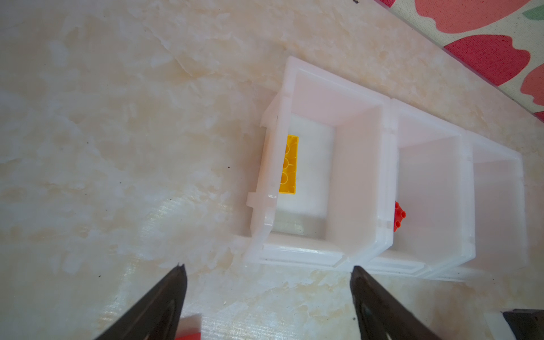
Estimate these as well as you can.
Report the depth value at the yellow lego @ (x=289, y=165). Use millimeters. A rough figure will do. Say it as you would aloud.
Two hundred twenty millimetres.

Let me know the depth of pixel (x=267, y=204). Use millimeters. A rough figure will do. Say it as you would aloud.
One hundred fifty-one millimetres.

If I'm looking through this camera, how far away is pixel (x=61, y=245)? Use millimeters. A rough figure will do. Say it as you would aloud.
One hundred seventy millimetres.

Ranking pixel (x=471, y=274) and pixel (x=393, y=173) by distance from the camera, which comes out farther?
Pixel (x=471, y=274).

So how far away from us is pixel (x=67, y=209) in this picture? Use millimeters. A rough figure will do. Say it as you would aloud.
One hundred seventy-four millimetres.

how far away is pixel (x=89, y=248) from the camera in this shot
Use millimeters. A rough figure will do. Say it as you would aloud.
One hundred seventy-five millimetres.

